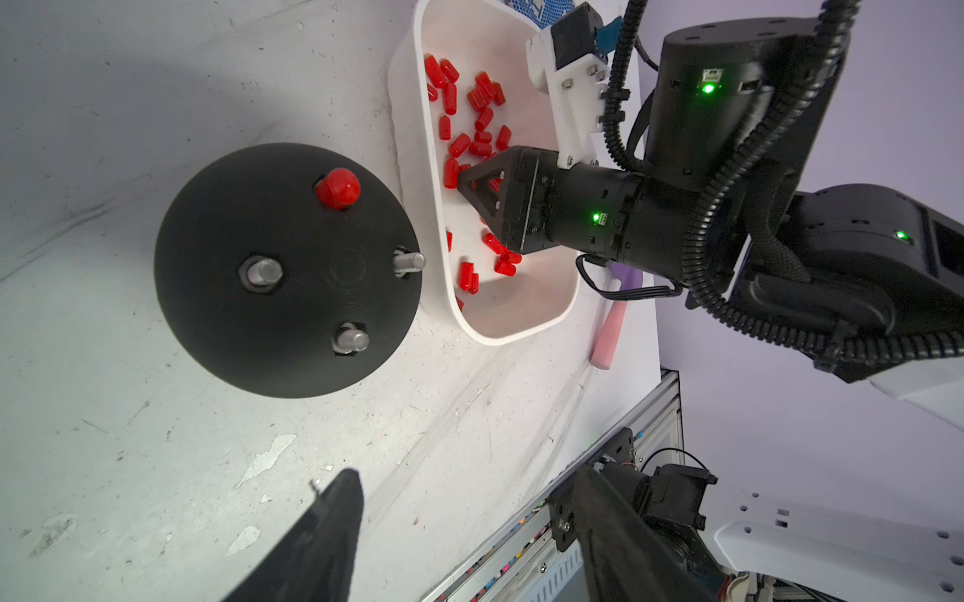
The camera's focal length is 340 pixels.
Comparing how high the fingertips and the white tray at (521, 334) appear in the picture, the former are lower.
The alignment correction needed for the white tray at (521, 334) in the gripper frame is 4 cm to the right and 6 cm down.
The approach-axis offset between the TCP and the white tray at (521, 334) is 17 cm.
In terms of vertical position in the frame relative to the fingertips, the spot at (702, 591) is further down.
